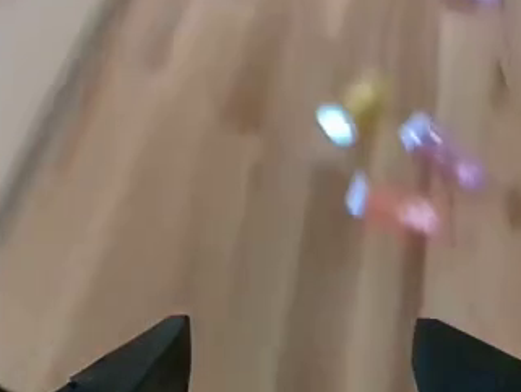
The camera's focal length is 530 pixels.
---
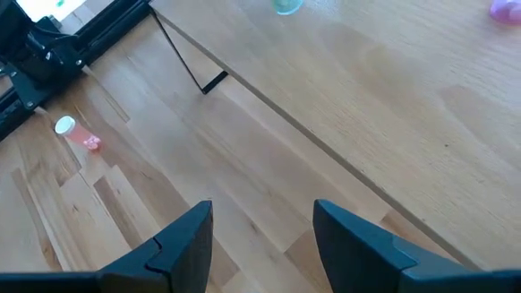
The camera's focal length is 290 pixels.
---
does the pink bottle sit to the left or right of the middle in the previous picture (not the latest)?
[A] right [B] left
[A]
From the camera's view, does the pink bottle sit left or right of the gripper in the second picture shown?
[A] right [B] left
[B]
